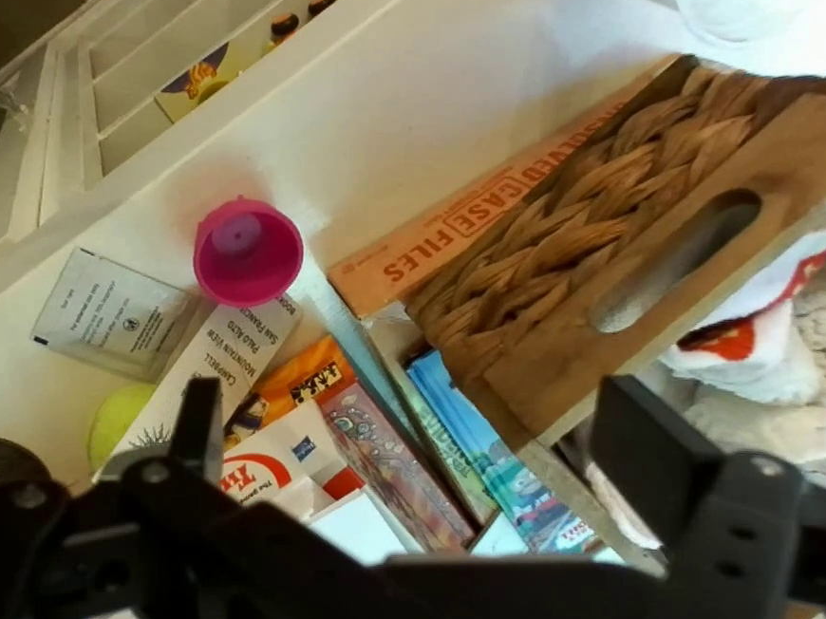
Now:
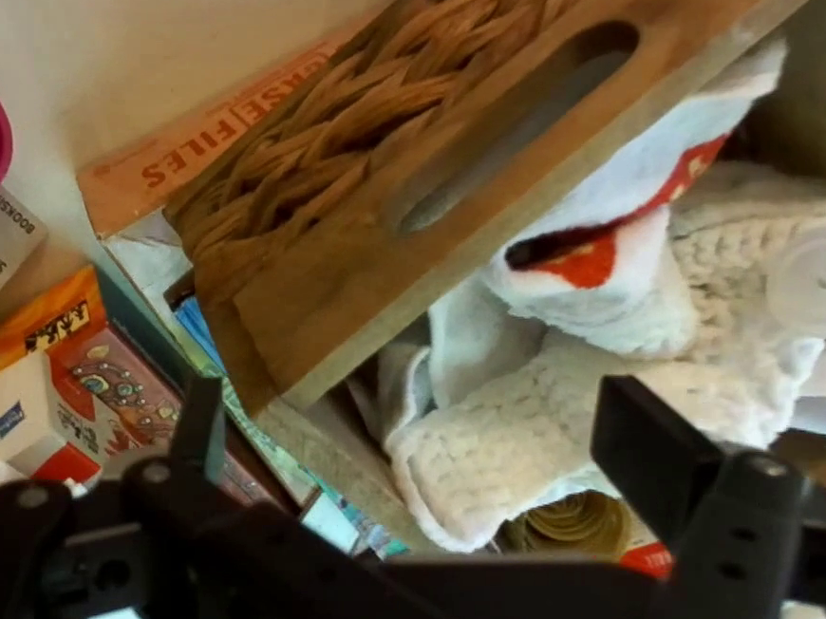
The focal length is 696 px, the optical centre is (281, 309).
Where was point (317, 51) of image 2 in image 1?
[505, 175]
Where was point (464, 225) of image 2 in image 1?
[650, 325]
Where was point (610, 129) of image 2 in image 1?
[747, 265]
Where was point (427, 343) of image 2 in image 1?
hidden
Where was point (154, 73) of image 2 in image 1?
[385, 199]
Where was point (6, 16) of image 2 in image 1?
[293, 172]
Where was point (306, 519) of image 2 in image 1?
[487, 534]
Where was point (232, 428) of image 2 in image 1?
[431, 457]
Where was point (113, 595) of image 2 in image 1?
on the gripper
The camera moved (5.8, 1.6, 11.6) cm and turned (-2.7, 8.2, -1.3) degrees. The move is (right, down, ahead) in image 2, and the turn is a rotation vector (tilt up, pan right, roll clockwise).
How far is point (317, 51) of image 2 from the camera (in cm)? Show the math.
Same point in image 1: (505, 175)
Lens distortion: small
Corrected for the turn = (505, 175) rotated by (2.7, -8.2, 1.3) degrees = (404, 150)
Parallax in y = 150 - 51 = 99 px
Pixels from centre = 150 - 309 = -159 px
Depth = (focal length * move down - pixels from centre * move ahead) / parallax = (696 * 1.6 - (-159) * 11.6) / 99 = (1113.6 - (-1844.4)) / 99 = 2958 / 99 = 29.9 cm
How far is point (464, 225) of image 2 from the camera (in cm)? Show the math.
Same point in image 1: (650, 325)
Lens distortion: small
Corrected for the turn = (650, 325) rotated by (2.7, -8.2, 1.3) degrees = (531, 299)
Parallax in y = 299 - 225 = 74 px
Pixels from centre = 299 - 309 = -10 px
Depth = (focal length * move down - pixels from centre * move ahead) / parallax = (696 * 1.6 - (-10) * 11.6) / 74 = (1113.6 - (-116)) / 74 = 1229.6 / 74 = 16.6 cm
